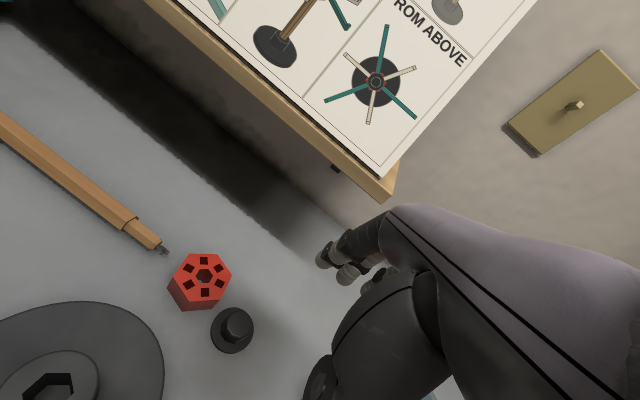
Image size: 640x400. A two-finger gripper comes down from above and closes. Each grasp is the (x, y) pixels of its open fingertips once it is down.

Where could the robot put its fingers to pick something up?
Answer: [[216, 353], [251, 311]]

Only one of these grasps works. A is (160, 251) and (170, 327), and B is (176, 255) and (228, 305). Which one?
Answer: B

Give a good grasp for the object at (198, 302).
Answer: [[167, 266], [226, 301]]

